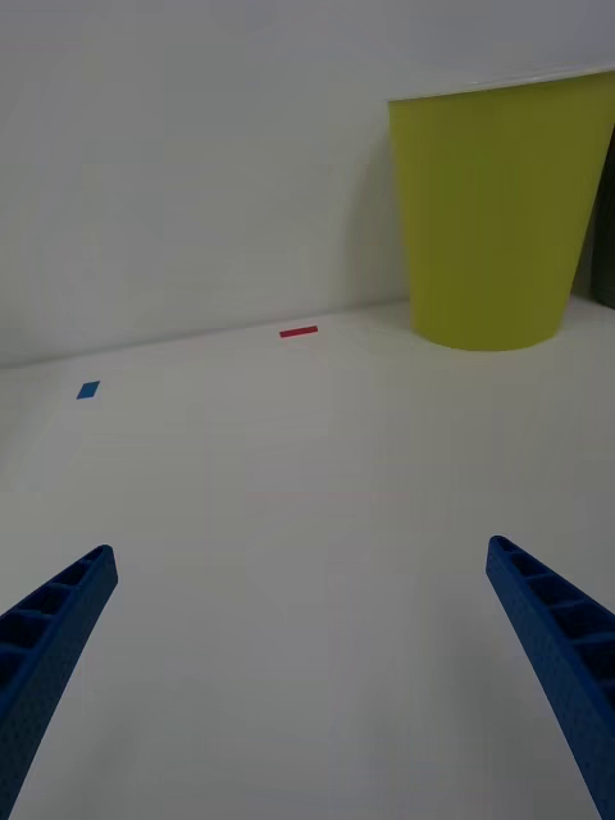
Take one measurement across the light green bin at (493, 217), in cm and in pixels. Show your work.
Physical size ≈ 23.0 cm
Edges: (500, 88), (530, 345)
Size in pixels = √((530 − 500)² + (345 − 88)²) = 259 px
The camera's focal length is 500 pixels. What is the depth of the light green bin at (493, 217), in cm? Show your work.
Distance from the camera = focal length × physical size ÷ size in pixels = 500 × 23.0 ÷ 259 = 44.4 cm
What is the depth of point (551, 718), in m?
0.195
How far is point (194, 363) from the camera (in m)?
0.567
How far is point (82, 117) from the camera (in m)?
0.500
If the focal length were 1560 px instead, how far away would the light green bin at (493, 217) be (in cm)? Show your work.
Distance from the camera = focal length × physical size ÷ size in pixels = 1560 × 23.0 ÷ 259 = 138.5 cm
